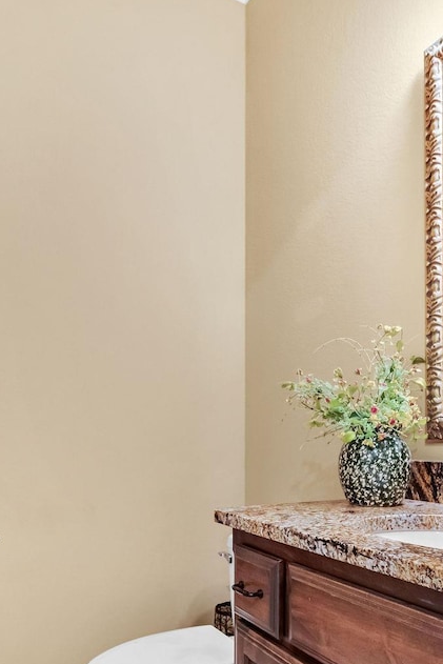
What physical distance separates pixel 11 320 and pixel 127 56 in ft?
3.81

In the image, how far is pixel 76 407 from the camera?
212 centimetres

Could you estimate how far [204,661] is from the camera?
1.60 meters

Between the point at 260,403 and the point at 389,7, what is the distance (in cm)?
145

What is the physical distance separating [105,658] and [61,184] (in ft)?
5.24

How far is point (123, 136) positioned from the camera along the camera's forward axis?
2.31 metres

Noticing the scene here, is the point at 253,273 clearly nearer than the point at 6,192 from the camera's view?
No

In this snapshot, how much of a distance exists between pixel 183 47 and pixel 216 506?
193cm

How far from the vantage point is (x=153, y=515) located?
7.25 feet

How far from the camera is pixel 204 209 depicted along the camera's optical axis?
2461 millimetres

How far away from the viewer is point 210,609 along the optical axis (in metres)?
2.27

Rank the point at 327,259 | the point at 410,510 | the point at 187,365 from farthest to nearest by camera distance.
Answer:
the point at 187,365
the point at 327,259
the point at 410,510

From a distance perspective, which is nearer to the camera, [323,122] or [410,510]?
[410,510]

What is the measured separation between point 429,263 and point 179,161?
1264mm

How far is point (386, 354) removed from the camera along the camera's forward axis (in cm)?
170

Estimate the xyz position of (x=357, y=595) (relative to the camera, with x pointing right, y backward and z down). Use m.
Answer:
(0.22, -0.91, 0.43)

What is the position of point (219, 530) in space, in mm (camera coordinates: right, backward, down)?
(-7, -2317, 809)

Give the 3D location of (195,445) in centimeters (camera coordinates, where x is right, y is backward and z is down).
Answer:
(-11, -232, 46)

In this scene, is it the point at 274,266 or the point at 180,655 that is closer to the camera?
the point at 180,655

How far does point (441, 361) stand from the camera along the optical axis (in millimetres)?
1484

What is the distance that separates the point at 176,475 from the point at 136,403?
329 millimetres

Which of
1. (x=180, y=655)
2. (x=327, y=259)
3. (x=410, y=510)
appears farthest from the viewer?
(x=327, y=259)

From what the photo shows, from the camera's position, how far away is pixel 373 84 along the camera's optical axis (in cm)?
183
